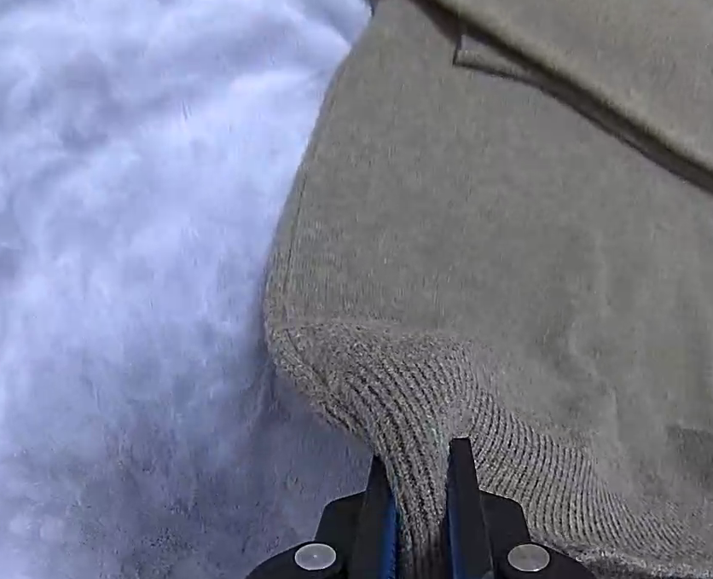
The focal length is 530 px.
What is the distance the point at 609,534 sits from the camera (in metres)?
0.13

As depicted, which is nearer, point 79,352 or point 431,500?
point 431,500

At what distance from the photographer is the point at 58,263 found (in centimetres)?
24.4

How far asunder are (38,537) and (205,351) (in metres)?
0.14

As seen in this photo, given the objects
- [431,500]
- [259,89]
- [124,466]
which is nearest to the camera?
[431,500]

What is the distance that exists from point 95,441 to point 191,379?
0.06 m

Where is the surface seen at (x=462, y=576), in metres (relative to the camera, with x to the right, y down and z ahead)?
(0.015, 0.044, 0.071)

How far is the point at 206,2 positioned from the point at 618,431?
1.117 feet

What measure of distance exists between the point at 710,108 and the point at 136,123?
1.234 ft

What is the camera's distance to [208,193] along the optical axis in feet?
0.84

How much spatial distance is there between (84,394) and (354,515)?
196mm

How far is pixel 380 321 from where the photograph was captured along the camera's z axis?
250 millimetres

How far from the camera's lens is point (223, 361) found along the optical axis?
0.802 ft

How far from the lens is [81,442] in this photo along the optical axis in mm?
229

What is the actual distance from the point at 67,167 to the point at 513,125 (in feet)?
0.81

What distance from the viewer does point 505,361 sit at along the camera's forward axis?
25.1 centimetres

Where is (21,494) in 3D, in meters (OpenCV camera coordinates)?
(-0.179, 0.101, 0.219)

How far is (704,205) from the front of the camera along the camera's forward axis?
290 millimetres

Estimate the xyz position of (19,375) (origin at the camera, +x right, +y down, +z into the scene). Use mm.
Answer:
(-177, 41, 230)

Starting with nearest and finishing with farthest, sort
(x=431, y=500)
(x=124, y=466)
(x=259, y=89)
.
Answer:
(x=431, y=500)
(x=124, y=466)
(x=259, y=89)

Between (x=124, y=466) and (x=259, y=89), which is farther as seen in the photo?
(x=259, y=89)

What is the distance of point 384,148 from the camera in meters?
0.27
